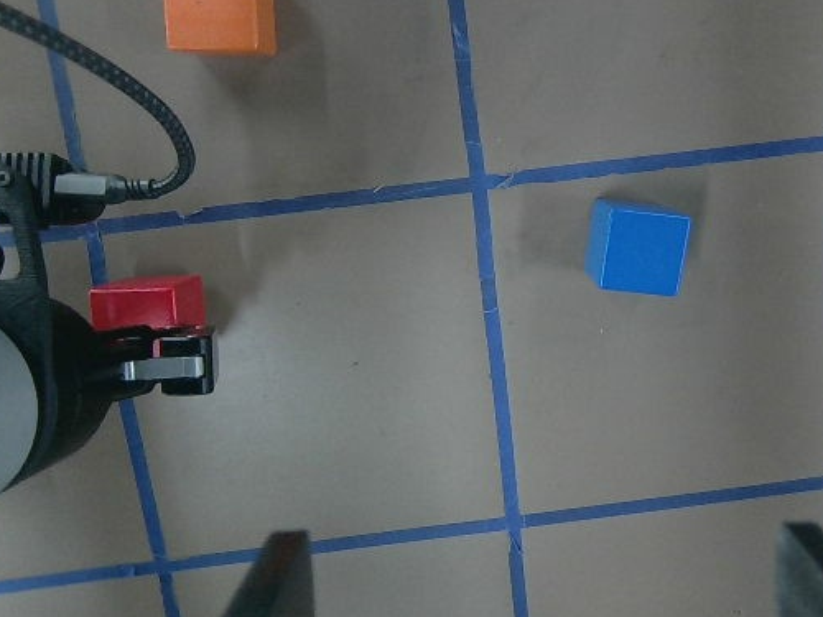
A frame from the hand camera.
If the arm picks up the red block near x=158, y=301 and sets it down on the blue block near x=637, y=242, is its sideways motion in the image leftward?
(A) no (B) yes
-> (A) no
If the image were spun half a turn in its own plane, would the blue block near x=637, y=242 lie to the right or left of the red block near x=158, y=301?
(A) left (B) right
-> (A) left
